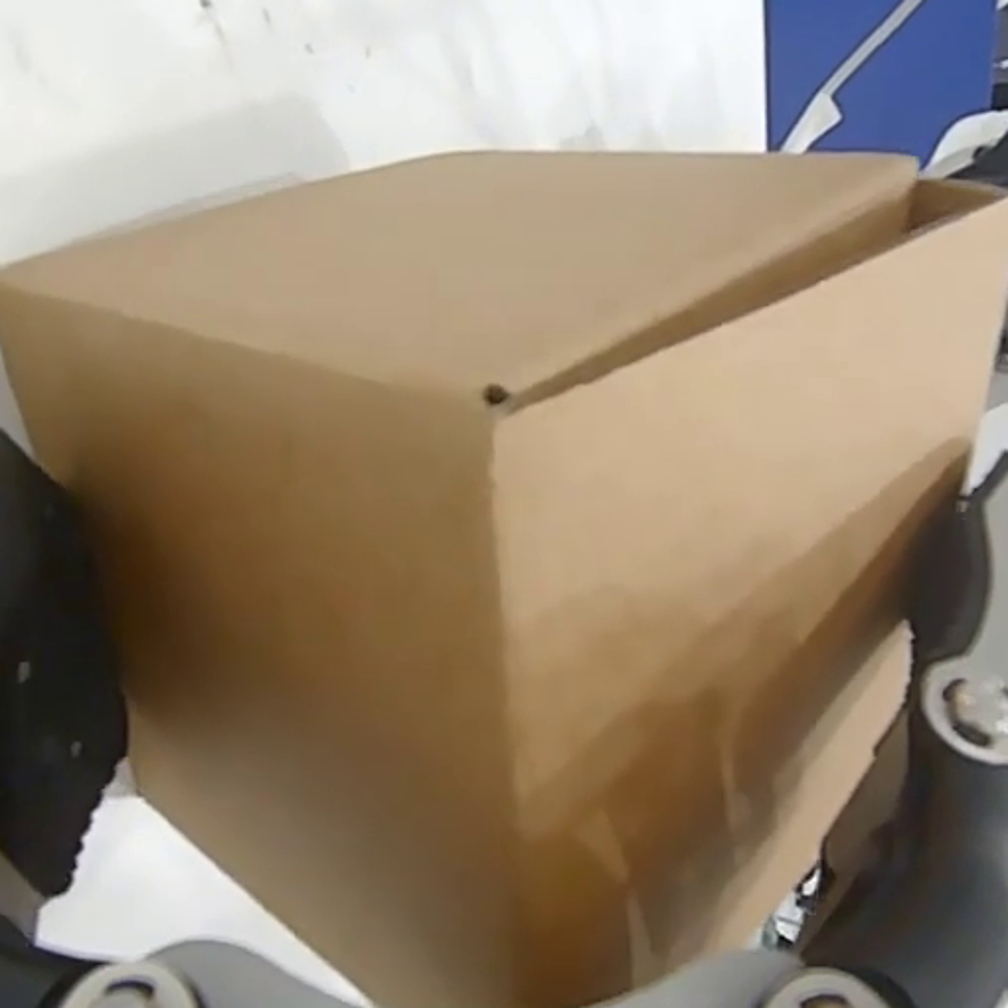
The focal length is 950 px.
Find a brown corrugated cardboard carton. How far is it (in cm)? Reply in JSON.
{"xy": [504, 499], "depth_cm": 6.7}
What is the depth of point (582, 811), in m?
0.083
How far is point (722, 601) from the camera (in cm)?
8.9
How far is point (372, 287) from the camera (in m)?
0.091
